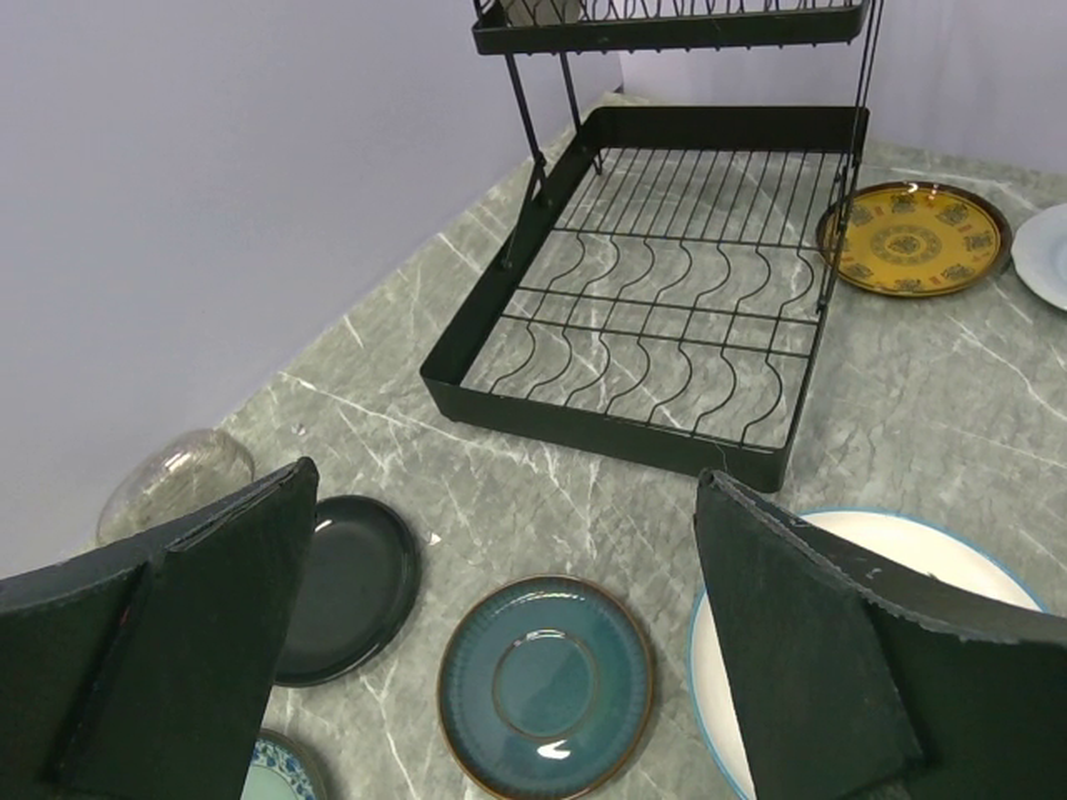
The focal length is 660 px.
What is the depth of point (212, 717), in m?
0.102
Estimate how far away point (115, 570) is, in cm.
8.4
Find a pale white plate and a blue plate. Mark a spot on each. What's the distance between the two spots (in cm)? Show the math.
Pale white plate: pixel (917, 545), depth ≈ 40.7 cm
Blue plate: pixel (546, 665), depth ≈ 42.8 cm
Gap in the image plane ≈ 24.8 cm
Depth gap = 42.8 - 40.7 = 2.1 cm
Total distance = √(gap in the image plane² + depth gap²) = √(24.8² + 2.1²) = 24.9 cm
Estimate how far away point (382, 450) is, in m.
0.581
